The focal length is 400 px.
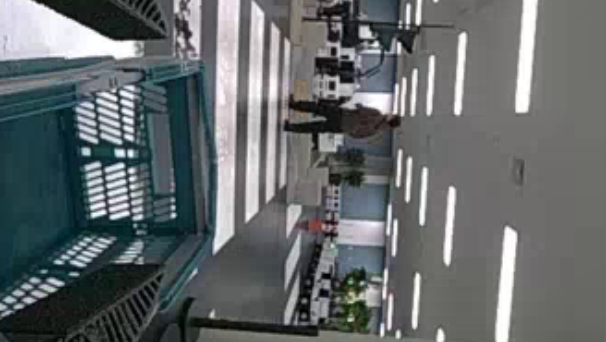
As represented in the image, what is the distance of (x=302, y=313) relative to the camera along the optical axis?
29.452ft

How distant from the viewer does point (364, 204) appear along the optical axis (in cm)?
1415.1

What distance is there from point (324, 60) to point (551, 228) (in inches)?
261.63

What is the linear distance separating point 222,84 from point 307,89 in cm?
447.7

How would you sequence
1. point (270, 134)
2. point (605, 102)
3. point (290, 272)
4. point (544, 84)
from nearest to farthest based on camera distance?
point (605, 102) → point (544, 84) → point (270, 134) → point (290, 272)

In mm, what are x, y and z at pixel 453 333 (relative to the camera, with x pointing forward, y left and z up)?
(5802, -2175, -2347)

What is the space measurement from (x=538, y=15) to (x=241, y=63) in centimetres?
277.1

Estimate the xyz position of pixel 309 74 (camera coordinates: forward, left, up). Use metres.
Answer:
(7.774, -0.130, 1.886)

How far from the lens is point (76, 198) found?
44.8 cm

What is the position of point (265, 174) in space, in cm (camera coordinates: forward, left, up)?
(491.6, 45.7, -4.1)

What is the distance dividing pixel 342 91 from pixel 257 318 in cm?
630.7

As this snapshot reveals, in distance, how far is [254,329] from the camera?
106.31 inches

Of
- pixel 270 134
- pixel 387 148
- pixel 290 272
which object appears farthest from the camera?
pixel 387 148

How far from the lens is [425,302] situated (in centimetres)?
772.4

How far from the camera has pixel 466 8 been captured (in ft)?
19.306

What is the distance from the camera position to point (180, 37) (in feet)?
7.793

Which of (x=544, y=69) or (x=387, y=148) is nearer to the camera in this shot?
(x=544, y=69)

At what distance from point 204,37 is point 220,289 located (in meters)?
2.073

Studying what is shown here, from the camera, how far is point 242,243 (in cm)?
408.1

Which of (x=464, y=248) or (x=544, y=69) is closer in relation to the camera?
(x=544, y=69)

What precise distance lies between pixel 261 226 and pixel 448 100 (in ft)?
13.337

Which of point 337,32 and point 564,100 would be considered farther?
point 337,32

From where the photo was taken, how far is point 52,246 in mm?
425
